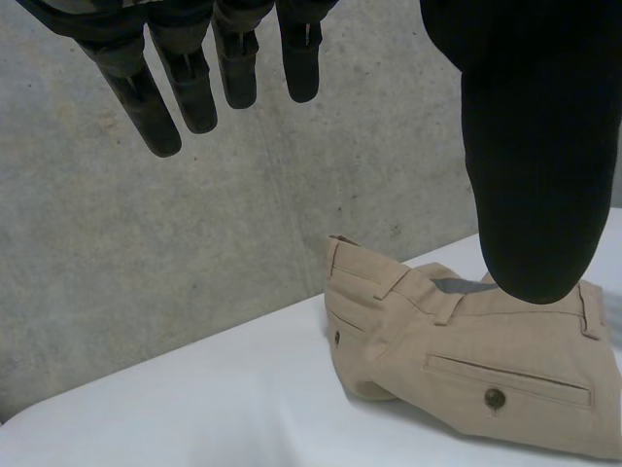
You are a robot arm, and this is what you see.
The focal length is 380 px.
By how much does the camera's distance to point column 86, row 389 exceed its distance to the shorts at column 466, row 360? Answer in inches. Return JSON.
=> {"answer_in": 11.1}
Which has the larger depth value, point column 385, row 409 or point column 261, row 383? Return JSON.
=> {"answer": "point column 261, row 383"}
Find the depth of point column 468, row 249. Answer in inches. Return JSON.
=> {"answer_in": 32.1}
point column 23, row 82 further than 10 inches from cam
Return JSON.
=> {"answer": true}
